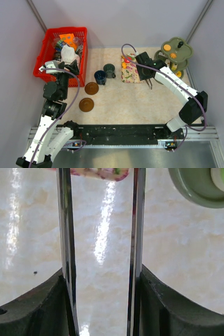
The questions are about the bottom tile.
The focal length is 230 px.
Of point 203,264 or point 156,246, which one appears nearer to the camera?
point 156,246

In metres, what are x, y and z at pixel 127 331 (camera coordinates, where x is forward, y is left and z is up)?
(0.401, -0.026, -0.133)

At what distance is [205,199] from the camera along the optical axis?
1.082 ft

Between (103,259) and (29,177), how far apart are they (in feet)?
0.494

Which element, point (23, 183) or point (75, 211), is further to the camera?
point (75, 211)

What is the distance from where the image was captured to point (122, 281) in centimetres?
36.5

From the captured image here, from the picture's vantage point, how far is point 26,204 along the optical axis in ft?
0.953

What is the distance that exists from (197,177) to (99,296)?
0.745ft

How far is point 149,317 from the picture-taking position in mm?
92

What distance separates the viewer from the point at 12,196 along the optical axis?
28.3cm

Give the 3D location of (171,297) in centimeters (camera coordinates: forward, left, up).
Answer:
(9.1, -2.3, -1.7)

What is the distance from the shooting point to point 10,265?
0.315m

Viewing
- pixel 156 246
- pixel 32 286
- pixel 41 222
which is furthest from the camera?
pixel 156 246

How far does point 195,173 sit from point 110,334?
28.6 centimetres

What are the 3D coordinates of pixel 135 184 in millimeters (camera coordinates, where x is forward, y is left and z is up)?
(310, -31, 91)

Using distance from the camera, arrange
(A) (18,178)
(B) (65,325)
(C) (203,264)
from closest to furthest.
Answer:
(B) (65,325) → (A) (18,178) → (C) (203,264)

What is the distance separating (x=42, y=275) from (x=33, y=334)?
28.1cm

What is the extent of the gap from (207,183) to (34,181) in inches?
9.44

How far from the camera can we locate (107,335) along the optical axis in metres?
0.398

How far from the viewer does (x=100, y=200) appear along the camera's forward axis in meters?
0.310

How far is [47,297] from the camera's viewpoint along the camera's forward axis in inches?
3.50

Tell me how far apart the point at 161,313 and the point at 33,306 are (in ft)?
0.140
